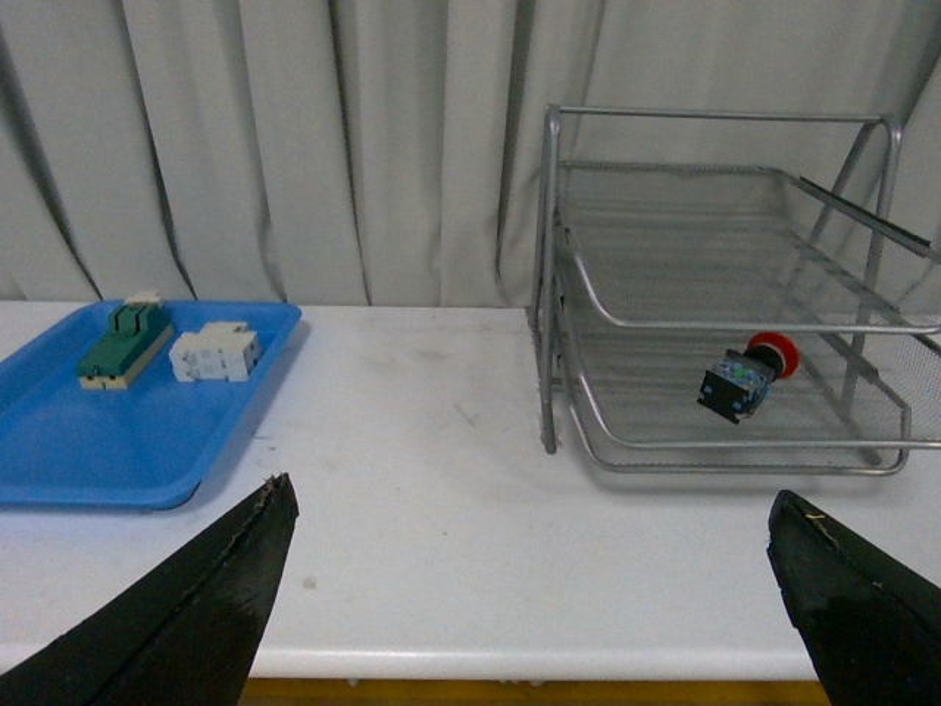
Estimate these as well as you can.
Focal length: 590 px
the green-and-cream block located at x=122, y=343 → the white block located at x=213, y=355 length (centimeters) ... 10.7
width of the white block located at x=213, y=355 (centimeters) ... 8.7
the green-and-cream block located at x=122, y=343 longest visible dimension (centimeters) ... 12.4
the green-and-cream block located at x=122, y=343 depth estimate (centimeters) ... 60.7
